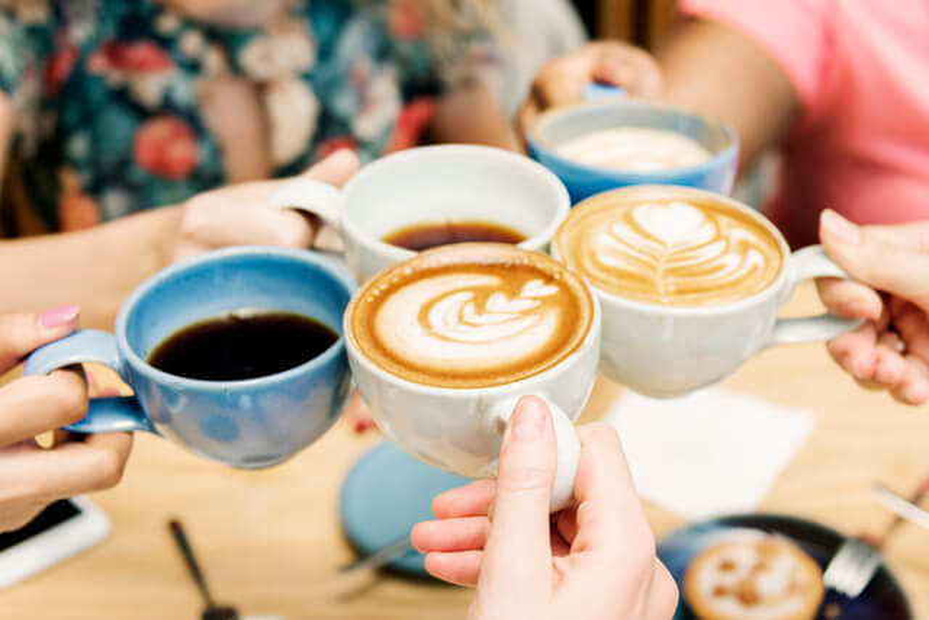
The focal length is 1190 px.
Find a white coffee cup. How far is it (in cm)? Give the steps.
Location: (709, 328)
Endpoints: (601, 357), (848, 276)
Size in pixels = sqrt((848 - 601)^2 + (357 - 276)^2) = 260 px
Actual size: about 11.5 cm
Depth = focal length * actual size / size in pixels = 1190 * 11.5 / 260 = 52.6 cm
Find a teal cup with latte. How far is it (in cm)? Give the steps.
Location: (633, 147)
Endpoints: (526, 140), (738, 153)
Size in pixels = sqrt((738 - 526)^2 + (153 - 140)^2) = 212 px
Actual size: about 11.8 cm
Depth = focal length * actual size / size in pixels = 1190 * 11.8 / 212 = 66.2 cm
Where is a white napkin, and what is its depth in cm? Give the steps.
Location: (707, 449)
Endpoints: (623, 447), (797, 449)
Size in pixels = sqrt((797 - 623)^2 + (449 - 447)^2) = 174 px
Actual size: about 9.9 cm
Depth = focal length * actual size / size in pixels = 1190 * 9.9 / 174 = 67.7 cm
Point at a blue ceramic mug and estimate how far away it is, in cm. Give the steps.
Location: (219, 404)
Endpoints: (28, 372), (341, 337)
Size in pixels = sqrt((341 - 28)^2 + (372 - 337)^2) = 315 px
Actual size: about 13.9 cm
Depth = focal length * actual size / size in pixels = 1190 * 13.9 / 315 = 52.5 cm
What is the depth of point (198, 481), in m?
0.669
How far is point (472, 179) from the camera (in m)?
0.620
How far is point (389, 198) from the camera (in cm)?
61.5
